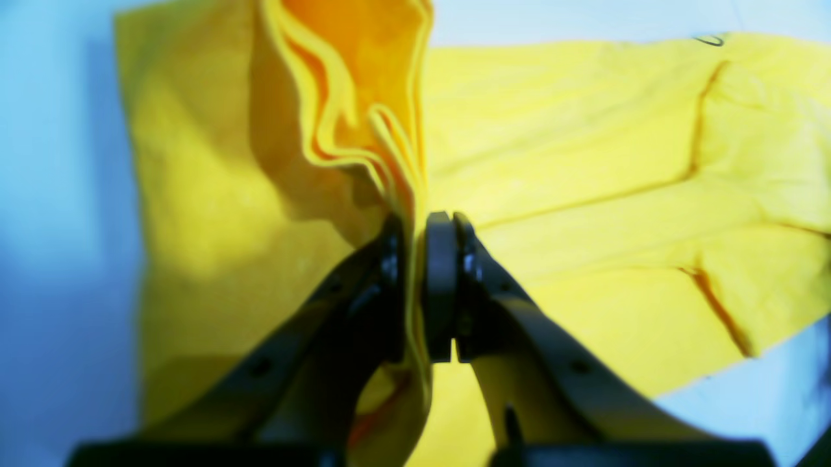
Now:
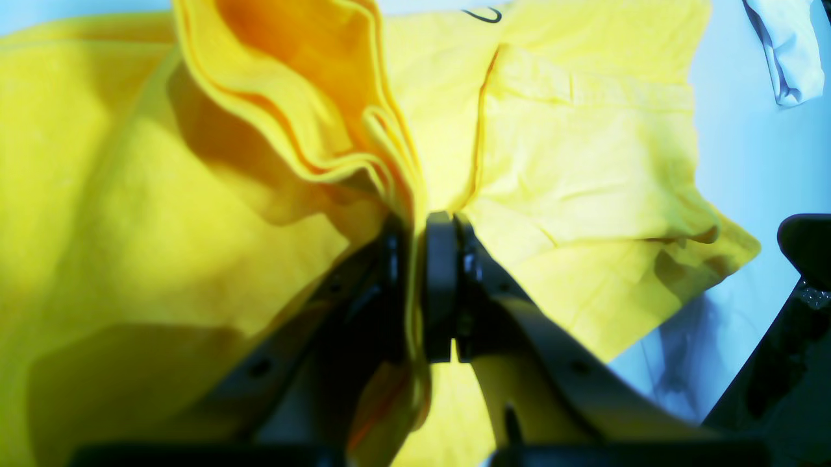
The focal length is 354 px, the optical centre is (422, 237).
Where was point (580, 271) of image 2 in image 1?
[775, 250]
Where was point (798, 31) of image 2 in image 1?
out of view
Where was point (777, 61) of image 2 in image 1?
out of view
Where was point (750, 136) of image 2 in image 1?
out of view
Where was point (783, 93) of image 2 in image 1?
out of view
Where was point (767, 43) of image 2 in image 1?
out of view
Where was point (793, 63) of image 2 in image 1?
out of view
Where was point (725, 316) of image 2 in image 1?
out of view
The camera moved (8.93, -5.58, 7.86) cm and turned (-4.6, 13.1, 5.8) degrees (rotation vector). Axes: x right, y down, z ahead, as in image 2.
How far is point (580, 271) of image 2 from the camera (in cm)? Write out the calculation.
Same point in image 1: (775, 250)
Lens distortion: small
Corrected for the turn = (775, 250) rotated by (4.6, -13.1, -5.8) degrees = (641, 195)
Parallax in y = 195 − 271 = -76 px
Pixels from centre = 195 − 237 = -42 px
Depth = (focal length × move down − pixels from centre × move ahead) / parallax = (354 × (-5.58) − (-42) × 7.86) / (-76) = (-1975.32 − (-330.12)) / (-76) = -1645.2 / (-76) = 21.6 cm
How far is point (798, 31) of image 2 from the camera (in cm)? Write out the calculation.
Same point in image 1: out of view, so can't triangulate
Estimated depth ≈ 45.9 cm
